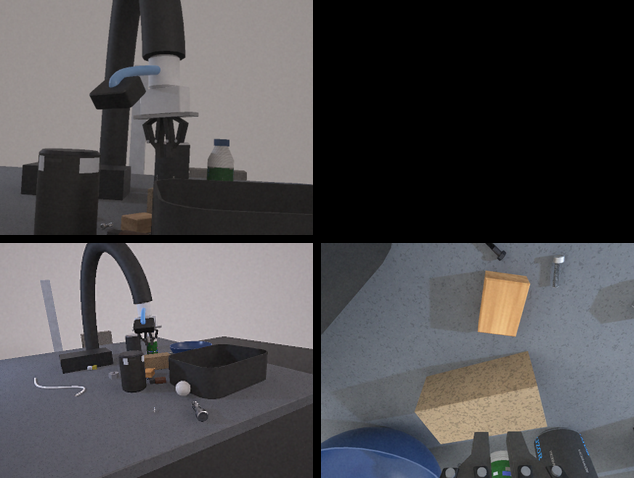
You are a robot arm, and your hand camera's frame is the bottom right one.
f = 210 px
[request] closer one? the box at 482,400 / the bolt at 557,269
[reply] Pretty sure it's the bolt.
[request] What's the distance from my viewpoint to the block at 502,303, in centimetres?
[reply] About 15.6cm from the camera.
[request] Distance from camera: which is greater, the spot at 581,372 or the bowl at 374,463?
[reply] The more distant is the bowl at 374,463.
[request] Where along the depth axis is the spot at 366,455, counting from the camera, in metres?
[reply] The depth is 0.334m.
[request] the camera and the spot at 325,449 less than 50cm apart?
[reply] yes
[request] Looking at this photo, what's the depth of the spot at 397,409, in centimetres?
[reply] Close to 27.0cm.
